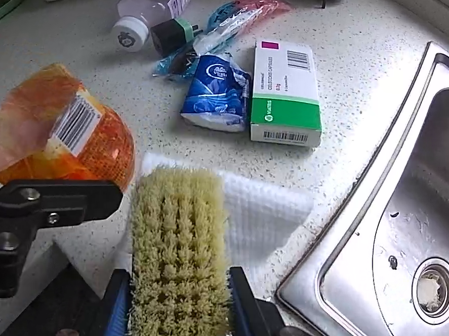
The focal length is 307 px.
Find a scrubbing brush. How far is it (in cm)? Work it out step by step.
Location: (179, 273)
Edges: (132, 295), (228, 293)
Size in the image = √((228 - 132)² + (295 - 293)²) = 96 px
Physical size ≈ 3.2 cm
Distance = focal length × physical size / size in the image = 307 × 3.2 / 96 = 10.2 cm
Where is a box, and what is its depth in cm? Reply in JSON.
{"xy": [285, 91], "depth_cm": 23.1}
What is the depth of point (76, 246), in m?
0.230
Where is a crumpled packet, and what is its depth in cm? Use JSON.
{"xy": [217, 94], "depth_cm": 24.4}
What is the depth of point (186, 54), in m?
0.273
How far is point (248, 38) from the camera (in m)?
0.300
